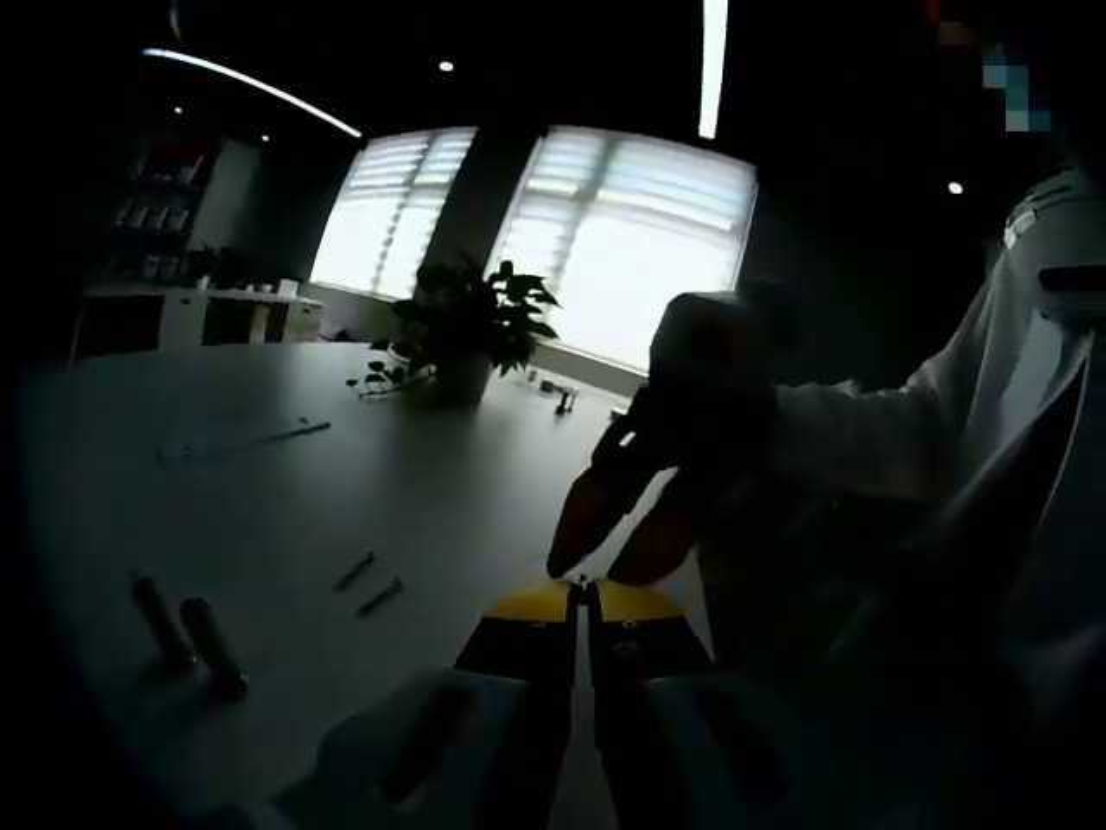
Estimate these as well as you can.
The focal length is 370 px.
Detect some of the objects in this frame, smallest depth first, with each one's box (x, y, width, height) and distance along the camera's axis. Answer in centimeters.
green potted plant: [373, 258, 185, 145], 79.3 cm
white window blind: [496, 128, 259, 242], 236.4 cm
white cabinet: [282, 303, 41, 39], 242.3 cm
white window blind: [311, 128, 164, 171], 284.9 cm

